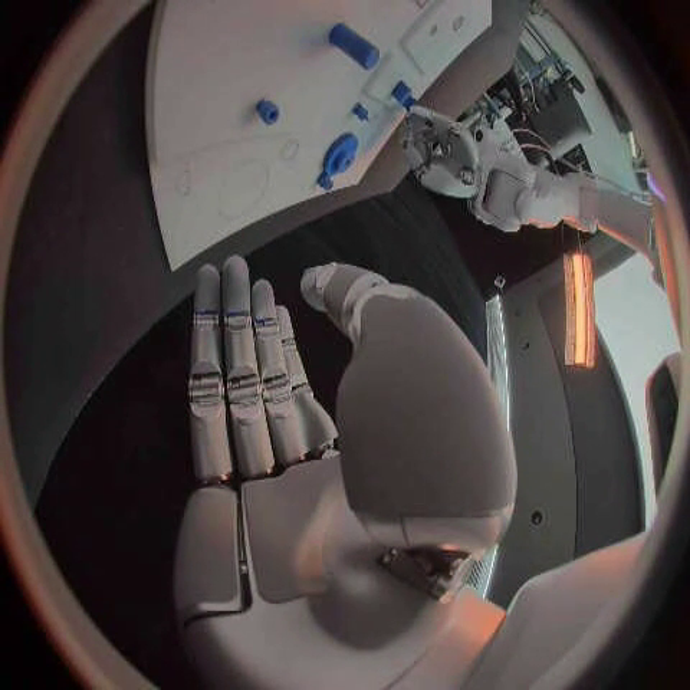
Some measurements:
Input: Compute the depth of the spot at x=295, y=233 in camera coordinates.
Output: about 36.5 cm
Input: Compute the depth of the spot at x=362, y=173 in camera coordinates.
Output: about 37.1 cm
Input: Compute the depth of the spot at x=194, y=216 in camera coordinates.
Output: about 13.6 cm
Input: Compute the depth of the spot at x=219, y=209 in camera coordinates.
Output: about 15.6 cm
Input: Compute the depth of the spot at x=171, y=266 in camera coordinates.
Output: about 15.0 cm
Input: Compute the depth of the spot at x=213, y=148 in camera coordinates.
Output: about 10.1 cm
